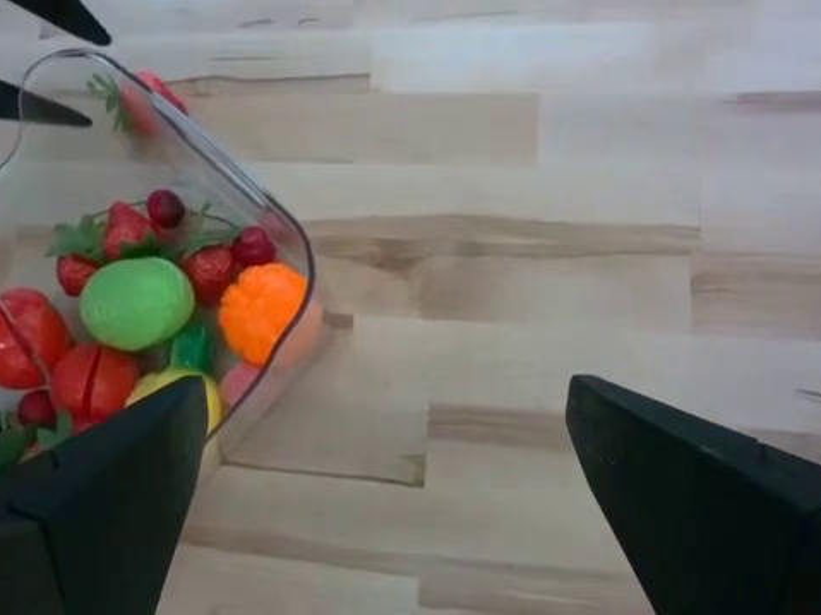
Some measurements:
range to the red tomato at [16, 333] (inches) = 11
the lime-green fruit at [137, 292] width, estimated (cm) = 6
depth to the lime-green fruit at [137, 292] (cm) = 27
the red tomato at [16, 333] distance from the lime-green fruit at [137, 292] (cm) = 8
